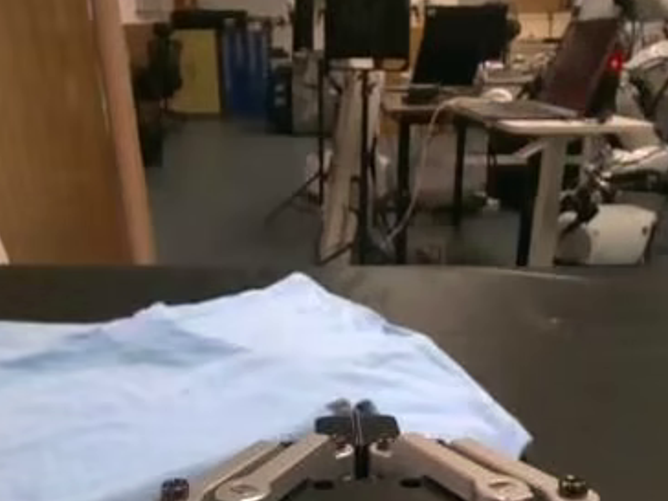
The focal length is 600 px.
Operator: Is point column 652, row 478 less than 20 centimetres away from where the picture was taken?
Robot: No.
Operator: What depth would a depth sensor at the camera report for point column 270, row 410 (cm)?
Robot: Roughly 36.6 centimetres.
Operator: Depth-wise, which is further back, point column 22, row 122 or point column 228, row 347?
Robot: Point column 22, row 122.
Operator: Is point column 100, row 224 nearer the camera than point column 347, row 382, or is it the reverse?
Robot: Point column 347, row 382.
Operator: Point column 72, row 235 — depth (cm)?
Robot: Roughly 188.4 centimetres.
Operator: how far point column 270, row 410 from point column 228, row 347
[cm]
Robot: Roughly 7.8 centimetres.
